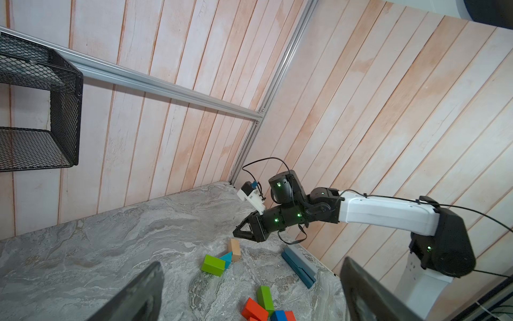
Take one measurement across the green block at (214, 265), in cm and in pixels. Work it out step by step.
True span ≈ 5.8 cm
Opposite edges: (204, 262), (224, 269)
Span in pixels = √((224 - 204)² + (269 - 262)²) = 21 px
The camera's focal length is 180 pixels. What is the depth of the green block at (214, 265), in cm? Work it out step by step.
Depth = focal length × true span / span in pixels = 180 × 5.8 / 21 = 49.7 cm
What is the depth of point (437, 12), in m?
0.607
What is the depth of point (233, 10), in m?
0.543
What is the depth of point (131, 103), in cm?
43.9
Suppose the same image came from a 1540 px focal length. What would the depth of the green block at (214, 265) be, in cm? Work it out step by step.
Depth = focal length × true span / span in pixels = 1540 × 5.8 / 21 = 425.3 cm
